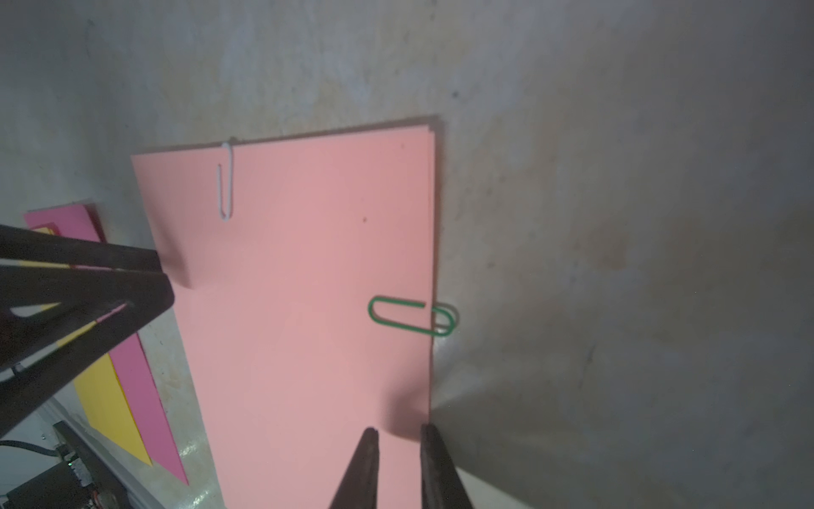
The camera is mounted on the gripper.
[request] gripper has to go right for the white clip at (225, 180)?
[reply] nope
[request] Figure out if the end effector must move up or down in its own image frame to point at the white clip at (225, 180).
[reply] up
[request] How much farther forward along the tool axis is the white clip at (225, 180) than the fingertips in cm?
[reply] 4.4 cm
